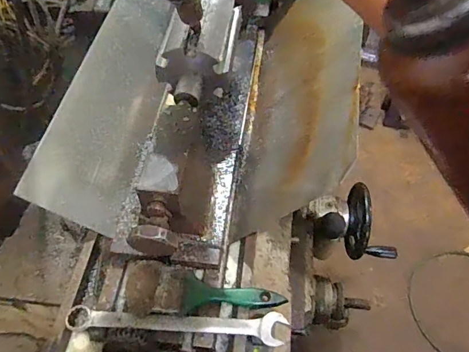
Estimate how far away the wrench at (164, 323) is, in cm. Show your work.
Edges: (65, 319), (288, 325)
Actual span parallel to the image plane: about 29.0 cm
Span in pixels = sqrt((288 - 65)^2 + (325 - 319)^2) = 223 px
Focal length: about 400 px
Distance from the camera = focal length * actual span / span in pixels = 400 * 29.0 / 223 = 52.0 cm
